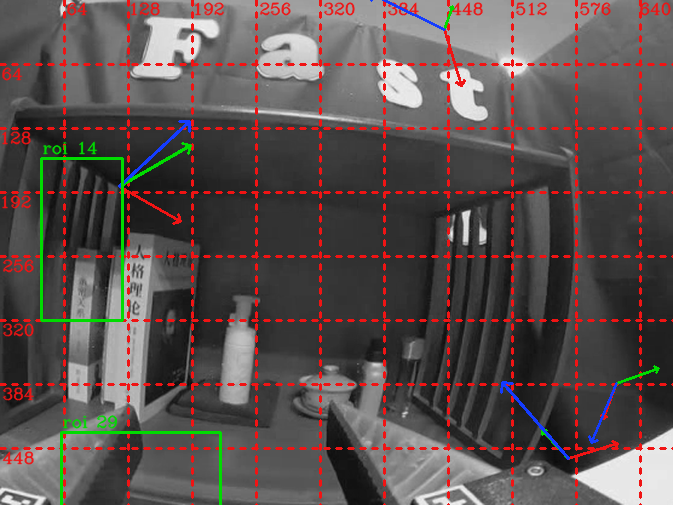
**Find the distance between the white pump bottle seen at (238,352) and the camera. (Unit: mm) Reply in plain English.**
Looking through the camera, the white pump bottle seen at (238,352) is about 511 millimetres away.

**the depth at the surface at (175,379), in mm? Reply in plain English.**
The depth of the surface at (175,379) is 506 millimetres.

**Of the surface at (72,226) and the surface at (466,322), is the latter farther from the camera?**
Yes.

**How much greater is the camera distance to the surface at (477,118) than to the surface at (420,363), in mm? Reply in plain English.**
From the camera, the surface at (477,118) is more distant than the surface at (420,363) by 790 millimetres.

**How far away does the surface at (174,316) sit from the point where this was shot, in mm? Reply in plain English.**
The surface at (174,316) is at a depth of 480 millimetres.

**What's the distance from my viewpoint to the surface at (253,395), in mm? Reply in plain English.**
The range from the camera to the surface at (253,395) is 533 millimetres.

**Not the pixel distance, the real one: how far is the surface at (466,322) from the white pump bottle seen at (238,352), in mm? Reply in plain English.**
The estimated distance from the white pump bottle seen at (238,352) to the surface at (466,322) is 315 millimetres.

